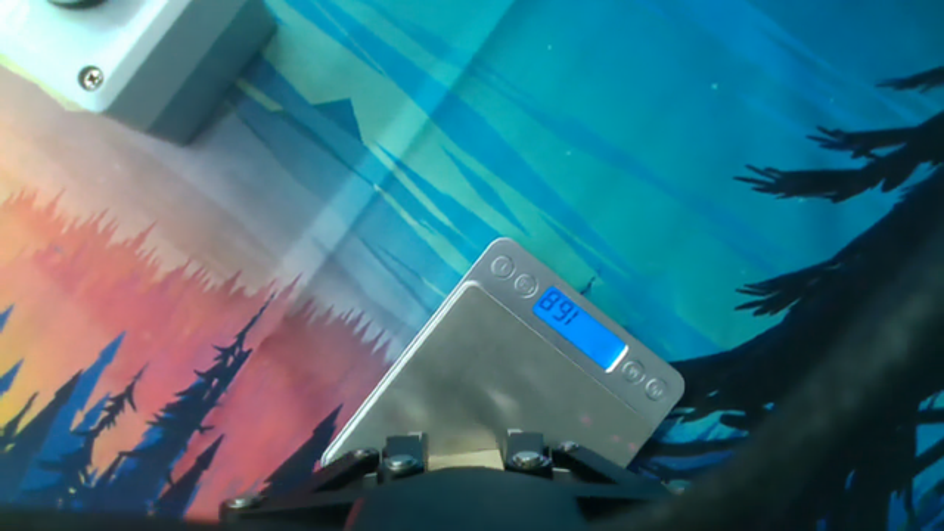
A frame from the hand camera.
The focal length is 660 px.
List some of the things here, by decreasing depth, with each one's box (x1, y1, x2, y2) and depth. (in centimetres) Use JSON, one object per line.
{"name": "silver digital scale", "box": [324, 239, 684, 465], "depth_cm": 27.4}
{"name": "gray plastic box", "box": [0, 0, 276, 145], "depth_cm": 22.4}

